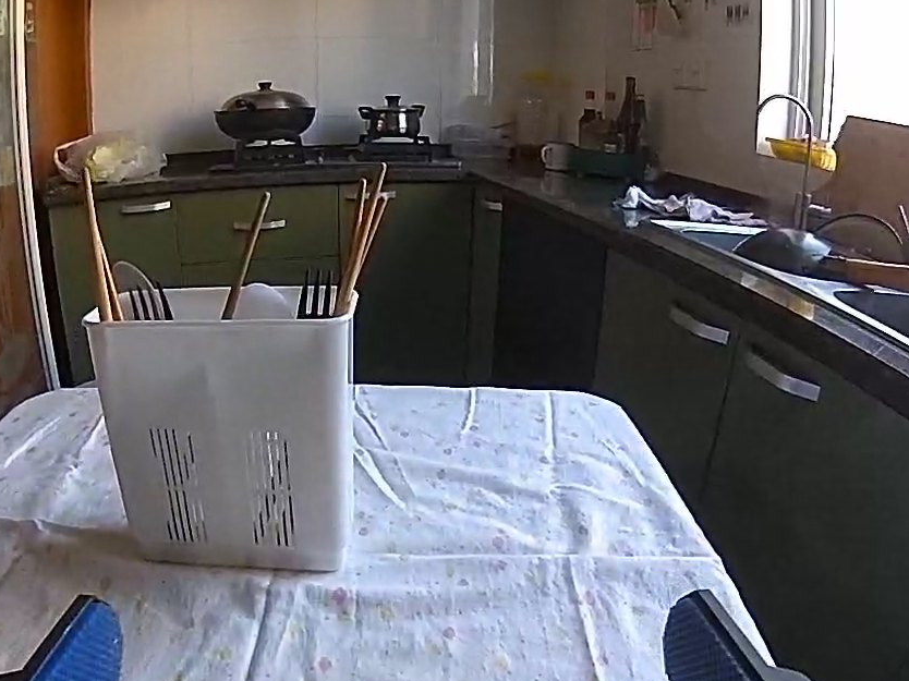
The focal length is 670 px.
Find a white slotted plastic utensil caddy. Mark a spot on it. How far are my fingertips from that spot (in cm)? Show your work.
Where the fingertips would meet: pixel (390, 606), depth ≈ 12.9 cm
White slotted plastic utensil caddy: pixel (229, 422), depth ≈ 34.6 cm
Ahead = object depth - fingertip depth = 34.6 - 12.9 = 21.7 cm
Right of the fingertips ≈ -8.2 cm
Down from the fingertips ≈ -3.6 cm
Straight-line distance = √(ahead² + right² + down²) = √(21.7² + (-8.2)² + (-3.6)²) = 23.5 cm
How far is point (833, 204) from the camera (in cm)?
105.7
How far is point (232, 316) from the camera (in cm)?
36.7
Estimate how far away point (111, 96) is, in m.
2.080
